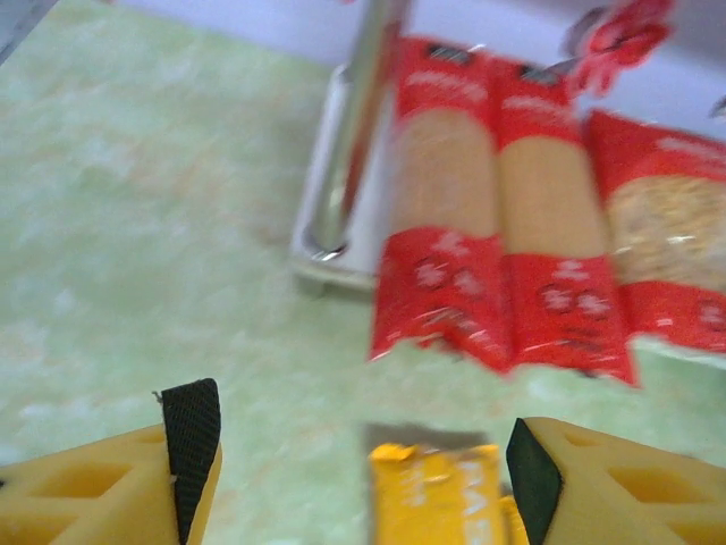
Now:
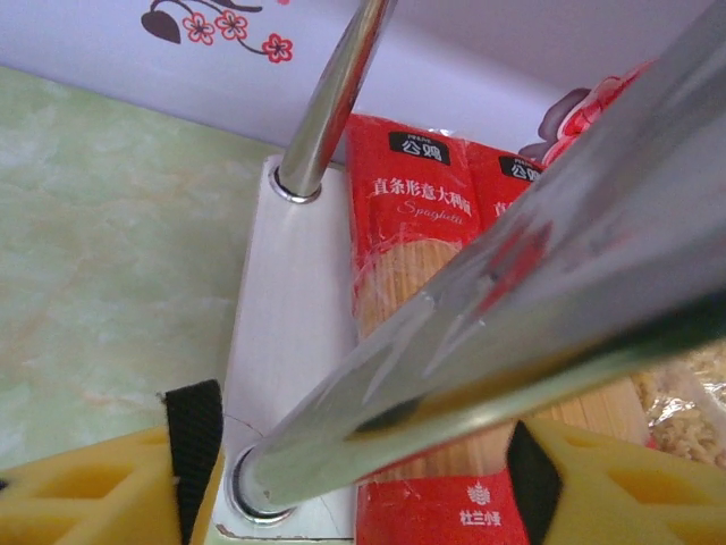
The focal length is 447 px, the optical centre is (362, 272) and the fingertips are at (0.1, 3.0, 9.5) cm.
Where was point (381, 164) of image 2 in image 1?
[416, 65]
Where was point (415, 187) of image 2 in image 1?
[439, 79]
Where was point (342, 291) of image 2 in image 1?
[387, 148]
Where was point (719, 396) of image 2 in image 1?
[685, 249]
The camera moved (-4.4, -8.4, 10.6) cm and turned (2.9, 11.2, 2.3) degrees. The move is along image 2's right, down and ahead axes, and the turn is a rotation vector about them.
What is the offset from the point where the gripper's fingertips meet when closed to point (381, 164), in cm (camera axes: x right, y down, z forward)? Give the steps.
Same point in image 1: (416, 65)
Lens distortion: small
Without the rotation = (416, 65) rotated by (-2.9, -11.2, -2.3) degrees = (320, 92)
Parallax in y = 92 - 164 = -72 px
Pixels from centre = 92 - 272 = -180 px
Depth = (focal length · move down - pixels from centre · move ahead) / parallax = (447 · (-8.4) - (-180) · 10.6) / (-72) = (-3754.8 - (-1908)) / (-72) = -1846.8 / (-72) = 25.6 cm
Right of the camera = (x - centre x) · depth / focal length = (381 - 362) · 25.6 / 447 = 1.1 cm
Down from the camera = (y - centre y) · depth / focal length = (164 - 272) · 25.6 / 447 = -6.2 cm
Offset = (right, down, depth) - fingertips = (1.1, -6.2, 25.6) - (0.1, 3.0, 9.5) = (1.0, -9.2, 16.1) cm
Would closing now pinch that exact spot? no
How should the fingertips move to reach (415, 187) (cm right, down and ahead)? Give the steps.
Same point in image 1: (439, 79)
Lens distortion: small
Without the rotation = (439, 79) rotated by (-2.9, -11.2, -2.3) degrees = (343, 106)
Parallax in y = 106 - 187 = -81 px
Pixels from centre = 106 - 272 = -166 px
Depth = (focal length · move down - pixels from centre · move ahead) / parallax = (447 · (-8.4) - (-166) · 10.6) / (-81) = (-3754.8 - (-1759.6)) / (-81) = -1995.2 / (-81) = 24.6 cm
Right of the camera = (x - centre x) · depth / focal length = (415 - 362) · 24.6 / 447 = 2.9 cm
Down from the camera = (y - centre y) · depth / focal length = (187 - 272) · 24.6 / 447 = -4.7 cm
Offset = (right, down, depth) - fingertips = (2.9, -4.7, 24.6) - (0.1, 3.0, 9.5) = (2.8, -7.7, 15.1) cm
Would closing now pinch that exact spot? no
